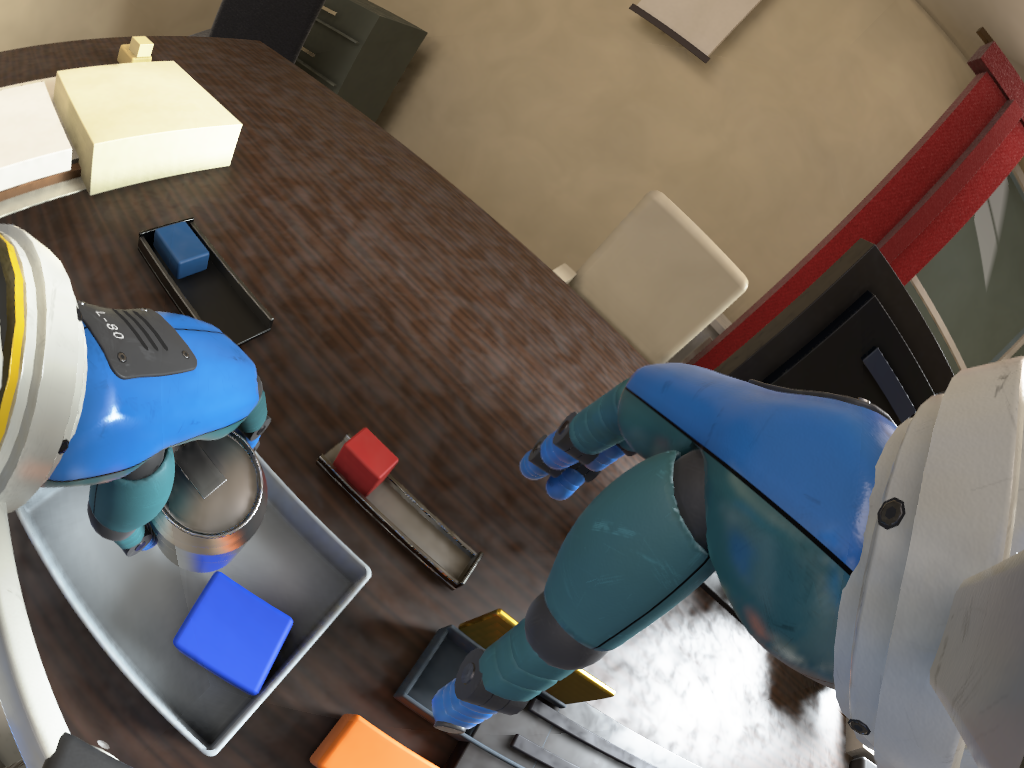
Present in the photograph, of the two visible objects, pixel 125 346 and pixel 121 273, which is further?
pixel 121 273

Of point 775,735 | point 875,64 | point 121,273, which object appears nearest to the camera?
point 121,273

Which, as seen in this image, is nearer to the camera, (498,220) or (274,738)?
(274,738)

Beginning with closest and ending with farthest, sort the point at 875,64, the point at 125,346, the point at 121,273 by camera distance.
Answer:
the point at 125,346, the point at 121,273, the point at 875,64

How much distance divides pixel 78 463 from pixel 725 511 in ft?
0.457

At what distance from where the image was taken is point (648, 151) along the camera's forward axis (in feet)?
6.839

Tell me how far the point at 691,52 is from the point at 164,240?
2.305m

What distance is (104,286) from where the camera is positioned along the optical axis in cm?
37.1

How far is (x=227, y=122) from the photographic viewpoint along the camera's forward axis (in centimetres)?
56.0

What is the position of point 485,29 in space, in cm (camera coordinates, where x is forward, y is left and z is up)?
(206.2, 15.7, 210.0)

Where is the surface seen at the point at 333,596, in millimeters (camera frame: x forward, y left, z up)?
(359, 165, -197)

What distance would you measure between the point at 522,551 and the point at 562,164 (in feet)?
7.556

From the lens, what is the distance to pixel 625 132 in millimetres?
2084

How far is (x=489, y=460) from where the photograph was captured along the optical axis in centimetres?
59.2

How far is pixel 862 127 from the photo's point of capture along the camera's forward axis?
4.994ft

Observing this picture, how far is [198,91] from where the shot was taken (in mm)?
565

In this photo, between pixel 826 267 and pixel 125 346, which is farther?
pixel 826 267

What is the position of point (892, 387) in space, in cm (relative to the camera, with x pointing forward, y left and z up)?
(46.6, -53.3, -0.5)

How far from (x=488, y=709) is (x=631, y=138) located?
2.517 m

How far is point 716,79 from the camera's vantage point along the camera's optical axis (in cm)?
175.6

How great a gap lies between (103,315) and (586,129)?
2.541m

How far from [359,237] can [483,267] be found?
0.925ft

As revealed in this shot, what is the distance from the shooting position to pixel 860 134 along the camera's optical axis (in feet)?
5.069
